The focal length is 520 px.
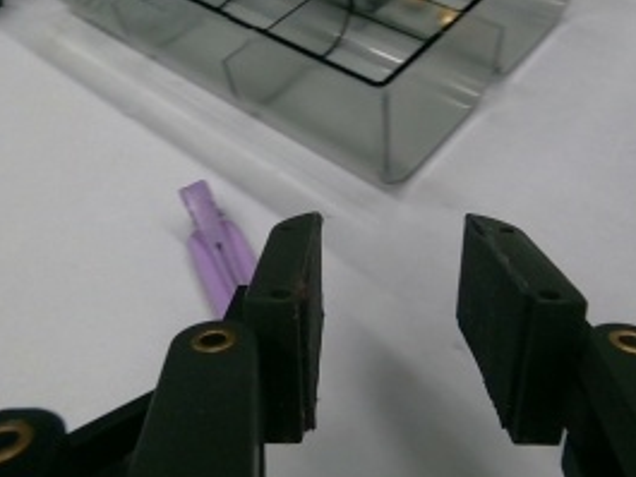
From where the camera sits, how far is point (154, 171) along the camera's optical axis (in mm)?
175

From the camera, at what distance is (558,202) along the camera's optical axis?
0.15 m

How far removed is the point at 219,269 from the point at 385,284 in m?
0.04

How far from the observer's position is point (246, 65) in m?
0.15

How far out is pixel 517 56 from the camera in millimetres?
178

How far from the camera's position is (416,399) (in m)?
0.12

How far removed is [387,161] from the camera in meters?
0.14

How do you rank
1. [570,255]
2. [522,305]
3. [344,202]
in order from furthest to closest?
1. [344,202]
2. [570,255]
3. [522,305]

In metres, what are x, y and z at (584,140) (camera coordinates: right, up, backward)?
(0.084, 0.031, -0.159)

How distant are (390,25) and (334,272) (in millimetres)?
104

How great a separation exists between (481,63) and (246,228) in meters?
0.09

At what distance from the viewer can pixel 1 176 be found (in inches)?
7.20

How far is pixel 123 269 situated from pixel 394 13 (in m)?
0.13

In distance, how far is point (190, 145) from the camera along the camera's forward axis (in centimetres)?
18.0

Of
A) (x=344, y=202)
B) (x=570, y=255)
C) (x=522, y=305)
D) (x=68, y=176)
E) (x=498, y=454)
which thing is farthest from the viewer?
(x=68, y=176)

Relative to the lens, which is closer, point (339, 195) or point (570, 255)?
point (570, 255)

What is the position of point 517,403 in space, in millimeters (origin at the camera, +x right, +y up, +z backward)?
(29, -24, -73)

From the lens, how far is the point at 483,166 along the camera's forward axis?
158 mm

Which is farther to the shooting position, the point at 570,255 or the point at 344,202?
the point at 344,202

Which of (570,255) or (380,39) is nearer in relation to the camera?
(570,255)

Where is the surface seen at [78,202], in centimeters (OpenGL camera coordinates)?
(-7.7, 1.2, -17.2)

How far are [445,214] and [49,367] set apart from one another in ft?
0.38
